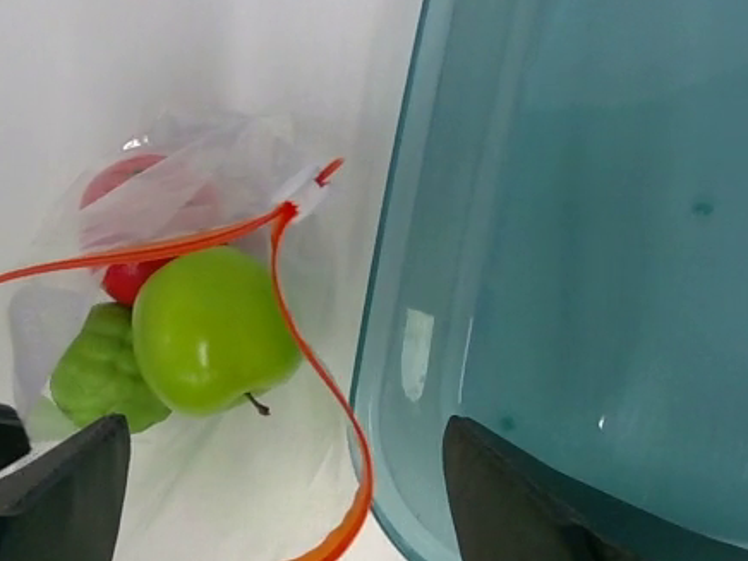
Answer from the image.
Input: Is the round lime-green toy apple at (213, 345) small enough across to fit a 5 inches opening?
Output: Yes
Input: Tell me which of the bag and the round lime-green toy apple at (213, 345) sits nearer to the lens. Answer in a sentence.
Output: It's the round lime-green toy apple.
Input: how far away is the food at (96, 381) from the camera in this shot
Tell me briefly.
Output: Roughly 13.4 inches.
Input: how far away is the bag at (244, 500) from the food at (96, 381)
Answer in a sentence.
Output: That's roughly 4.7 inches.
